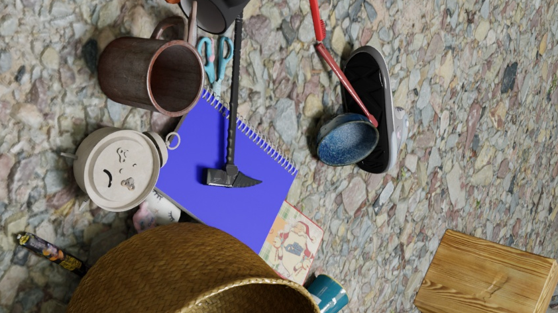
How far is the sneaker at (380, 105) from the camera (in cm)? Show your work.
Opposite edges: (359, 47), (388, 169)
Real span parallel to the image plane ≈ 24.4 cm
Span in pixels = √((388 − 359)² + (169 − 47)²) = 125 px
Focal length ≈ 610 px
Distance = focal length × real span ÷ span in pixels = 610 × 24.4 ÷ 125 = 119.1 cm
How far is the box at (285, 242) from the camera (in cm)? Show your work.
Opposite edges: (307, 217), (276, 272)
Real span parallel to the image plane ≈ 10.0 cm
Span in pixels = √((307 − 276)² + (272 − 217)²) = 63 px
Distance = focal length × real span ÷ span in pixels = 610 × 10.0 ÷ 63 = 96.8 cm
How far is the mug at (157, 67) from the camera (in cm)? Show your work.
Opposite edges: (97, 66), (203, 66)
Real span parallel to the image plane ≈ 13.0 cm
Span in pixels = 203 − 97 = 106 px
Distance = focal length × real span ÷ span in pixels = 610 × 13.0 ÷ 106 = 74.8 cm
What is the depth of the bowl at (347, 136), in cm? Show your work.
Opposite edges: (316, 138), (379, 138)
Real span parallel to the image plane ≈ 11.3 cm
Span in pixels = 379 − 316 = 63 px
Distance = focal length × real span ÷ span in pixels = 610 × 11.3 ÷ 63 = 109.4 cm
